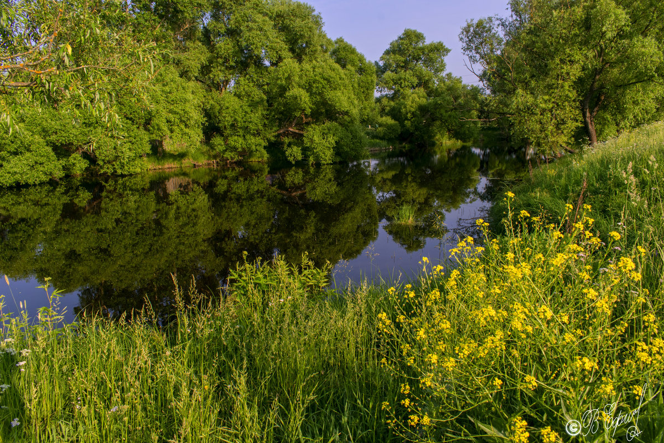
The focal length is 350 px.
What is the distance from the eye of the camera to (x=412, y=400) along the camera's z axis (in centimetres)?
309

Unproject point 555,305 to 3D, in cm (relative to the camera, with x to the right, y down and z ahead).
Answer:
(165, 62, 260)

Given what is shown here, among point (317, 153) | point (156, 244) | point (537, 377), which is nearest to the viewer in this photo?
point (537, 377)

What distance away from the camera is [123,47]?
5.45 m

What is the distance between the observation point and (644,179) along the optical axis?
6.38 meters

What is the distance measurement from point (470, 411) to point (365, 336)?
4.91 feet

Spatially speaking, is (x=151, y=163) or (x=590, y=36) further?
(x=151, y=163)

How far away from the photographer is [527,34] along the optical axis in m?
17.0

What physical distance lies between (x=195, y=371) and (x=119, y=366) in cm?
69

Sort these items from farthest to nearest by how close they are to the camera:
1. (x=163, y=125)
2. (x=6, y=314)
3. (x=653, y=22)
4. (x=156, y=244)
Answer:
(x=163, y=125)
(x=653, y=22)
(x=156, y=244)
(x=6, y=314)

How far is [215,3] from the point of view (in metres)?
30.9

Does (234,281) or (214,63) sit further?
(214,63)

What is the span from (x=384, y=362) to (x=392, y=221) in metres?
8.88

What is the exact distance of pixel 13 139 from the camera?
18906mm

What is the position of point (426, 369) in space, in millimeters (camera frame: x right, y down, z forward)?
(749, 1175, 2805)

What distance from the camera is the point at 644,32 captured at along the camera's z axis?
583 inches

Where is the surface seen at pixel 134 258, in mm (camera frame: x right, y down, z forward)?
(-4986, 927, 8906)

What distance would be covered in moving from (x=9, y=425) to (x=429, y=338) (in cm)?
341

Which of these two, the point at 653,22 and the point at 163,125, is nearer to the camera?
the point at 653,22

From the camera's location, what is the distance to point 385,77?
45375 millimetres

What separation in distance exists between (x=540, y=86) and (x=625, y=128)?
433 centimetres

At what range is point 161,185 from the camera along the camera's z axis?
20.0 m

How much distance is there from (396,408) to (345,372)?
682 mm
